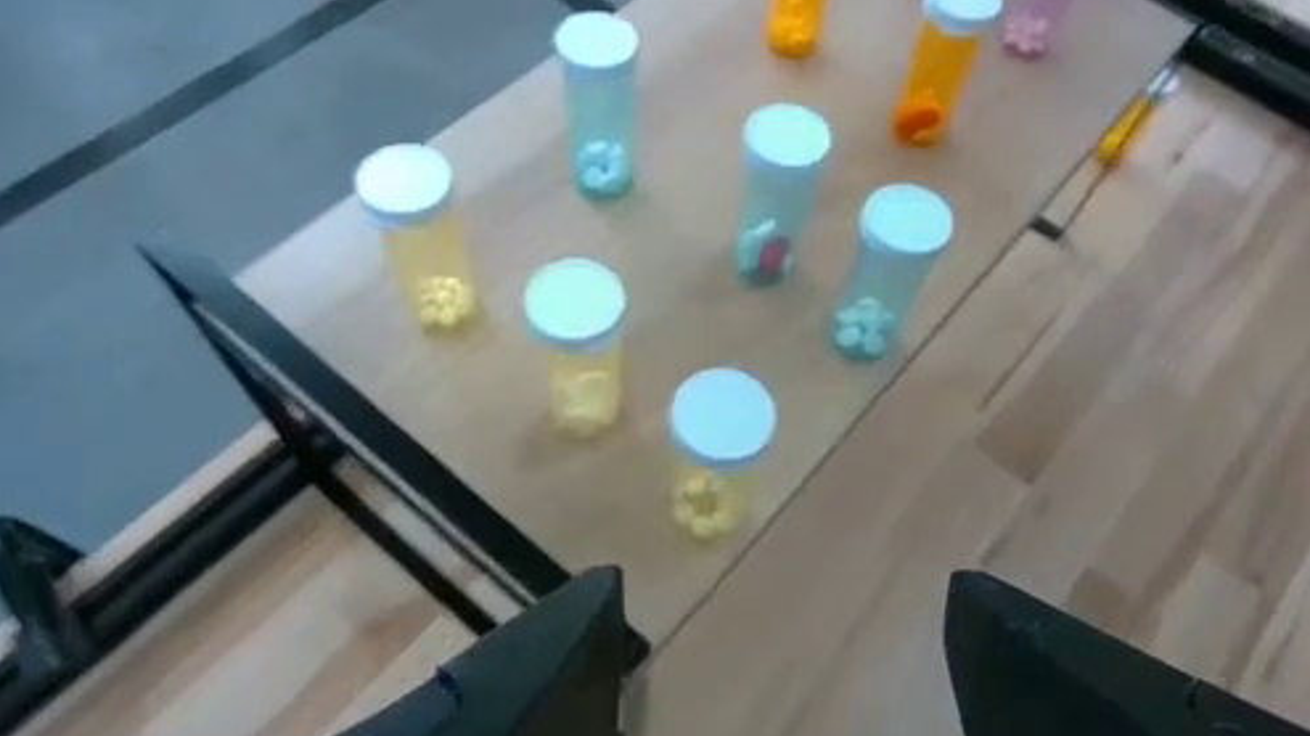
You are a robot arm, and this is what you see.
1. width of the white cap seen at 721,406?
2.6 cm
